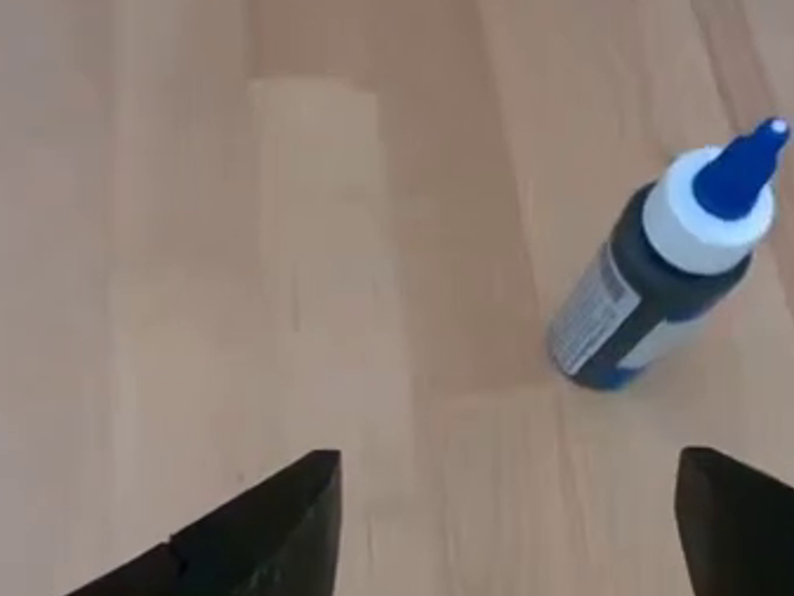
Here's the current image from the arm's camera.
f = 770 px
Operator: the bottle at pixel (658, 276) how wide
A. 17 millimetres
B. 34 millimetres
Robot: B
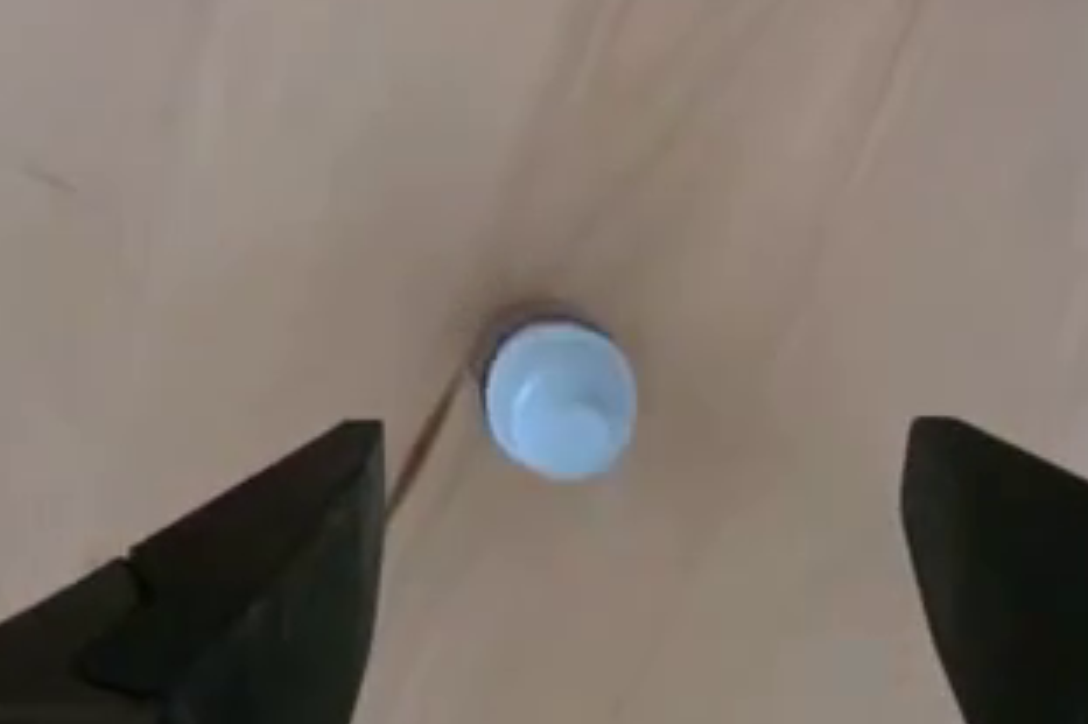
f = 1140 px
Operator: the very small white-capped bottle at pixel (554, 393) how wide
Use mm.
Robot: 18 millimetres
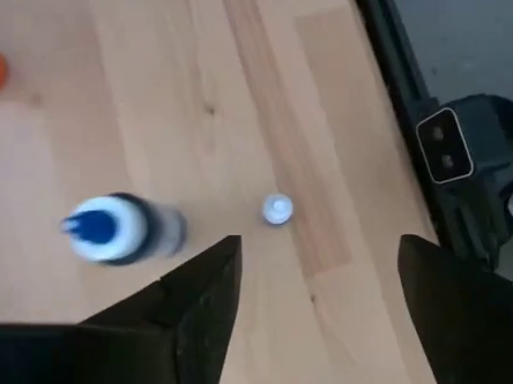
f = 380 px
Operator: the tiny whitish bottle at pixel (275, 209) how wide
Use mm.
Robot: 17 millimetres
